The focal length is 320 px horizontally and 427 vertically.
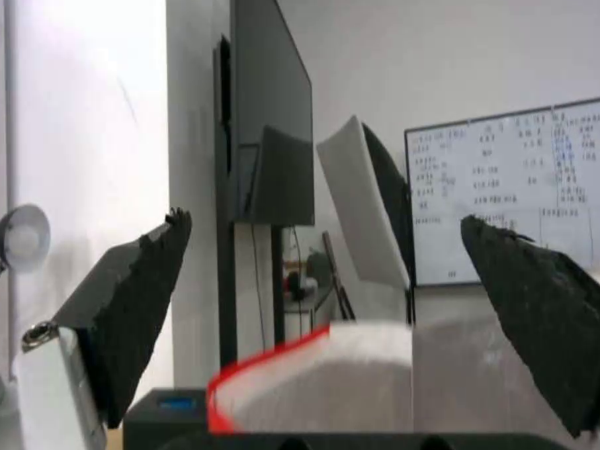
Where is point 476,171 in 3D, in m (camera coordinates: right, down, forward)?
(1.303, -0.299, 2.384)

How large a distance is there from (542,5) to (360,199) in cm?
200.5

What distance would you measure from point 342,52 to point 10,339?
260.8 centimetres

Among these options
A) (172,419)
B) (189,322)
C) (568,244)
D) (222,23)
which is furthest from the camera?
(568,244)

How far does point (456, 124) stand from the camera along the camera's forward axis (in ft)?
7.91

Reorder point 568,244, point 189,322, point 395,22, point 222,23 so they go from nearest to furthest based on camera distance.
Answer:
point 189,322
point 222,23
point 568,244
point 395,22

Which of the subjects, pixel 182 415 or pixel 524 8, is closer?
pixel 182 415

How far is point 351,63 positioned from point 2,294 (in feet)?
8.38

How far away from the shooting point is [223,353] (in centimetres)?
92.9

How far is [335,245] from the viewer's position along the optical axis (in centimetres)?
287.2

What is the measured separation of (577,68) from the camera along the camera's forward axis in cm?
231.6

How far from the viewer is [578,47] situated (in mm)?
2320

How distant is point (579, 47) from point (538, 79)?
289mm

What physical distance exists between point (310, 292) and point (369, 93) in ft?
4.50

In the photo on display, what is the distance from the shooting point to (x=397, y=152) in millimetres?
2647

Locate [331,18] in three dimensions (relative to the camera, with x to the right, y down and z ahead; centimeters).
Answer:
(27.1, -136.6, 283.0)

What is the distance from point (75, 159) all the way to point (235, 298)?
544mm

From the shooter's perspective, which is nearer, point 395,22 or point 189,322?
point 189,322

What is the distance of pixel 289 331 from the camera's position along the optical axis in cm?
188.4

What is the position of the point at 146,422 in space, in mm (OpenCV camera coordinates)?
(-320, 308, 668)

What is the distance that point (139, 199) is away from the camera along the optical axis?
2.804 ft

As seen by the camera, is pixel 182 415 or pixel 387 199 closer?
pixel 182 415

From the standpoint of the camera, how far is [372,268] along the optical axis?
72.50 inches
